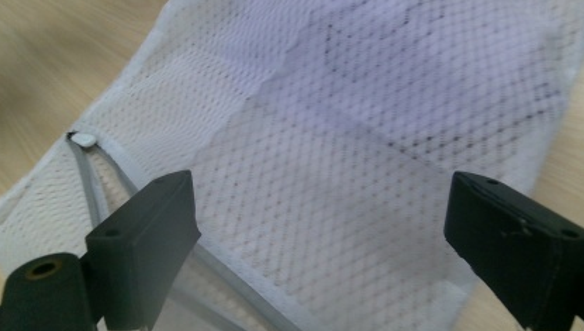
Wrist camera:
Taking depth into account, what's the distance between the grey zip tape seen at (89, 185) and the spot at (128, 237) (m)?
0.186 metres

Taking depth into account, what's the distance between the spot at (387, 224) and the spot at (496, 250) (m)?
0.084 metres

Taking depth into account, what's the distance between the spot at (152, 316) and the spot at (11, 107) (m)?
0.304 metres

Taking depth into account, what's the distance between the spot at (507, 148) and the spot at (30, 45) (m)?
0.419 metres

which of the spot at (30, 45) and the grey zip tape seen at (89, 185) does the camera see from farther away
the spot at (30, 45)

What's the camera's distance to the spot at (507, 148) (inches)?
6.0 inches

